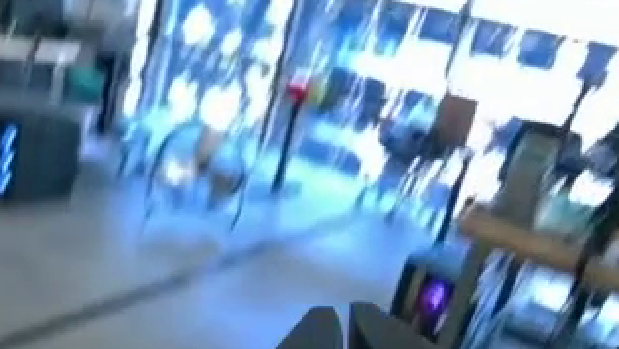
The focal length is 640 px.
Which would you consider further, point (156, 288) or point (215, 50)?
point (215, 50)

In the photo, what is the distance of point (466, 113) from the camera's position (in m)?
3.816

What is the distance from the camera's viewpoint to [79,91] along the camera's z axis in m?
4.123

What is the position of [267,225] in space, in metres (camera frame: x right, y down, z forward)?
(-0.276, 0.334, 4.106)

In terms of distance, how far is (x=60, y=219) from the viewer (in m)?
3.340

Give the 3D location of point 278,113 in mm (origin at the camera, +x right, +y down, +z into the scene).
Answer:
(-241, -465, 4998)

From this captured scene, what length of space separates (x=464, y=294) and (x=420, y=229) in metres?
2.818

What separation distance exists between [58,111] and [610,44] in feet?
10.920

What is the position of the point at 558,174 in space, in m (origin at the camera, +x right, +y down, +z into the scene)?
(0.814, 0.003, 2.116)

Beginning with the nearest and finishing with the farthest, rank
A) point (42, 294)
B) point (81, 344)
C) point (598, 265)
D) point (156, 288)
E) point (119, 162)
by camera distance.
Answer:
point (598, 265) < point (81, 344) < point (42, 294) < point (156, 288) < point (119, 162)

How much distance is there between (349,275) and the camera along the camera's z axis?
3.605m

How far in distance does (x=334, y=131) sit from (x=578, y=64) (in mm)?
1731

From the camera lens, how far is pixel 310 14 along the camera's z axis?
4.876 meters

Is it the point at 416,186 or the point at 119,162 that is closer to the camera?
the point at 119,162

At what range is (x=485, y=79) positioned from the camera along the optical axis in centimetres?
441.4

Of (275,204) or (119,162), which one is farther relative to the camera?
(275,204)

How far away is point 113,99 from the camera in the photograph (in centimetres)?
431.4

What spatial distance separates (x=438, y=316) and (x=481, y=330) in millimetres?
289

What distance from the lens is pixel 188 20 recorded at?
524.9 cm

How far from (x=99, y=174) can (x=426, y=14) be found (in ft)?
8.090

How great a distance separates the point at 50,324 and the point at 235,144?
5.887ft

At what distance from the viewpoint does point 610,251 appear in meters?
1.868

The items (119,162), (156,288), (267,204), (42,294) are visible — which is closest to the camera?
(42,294)
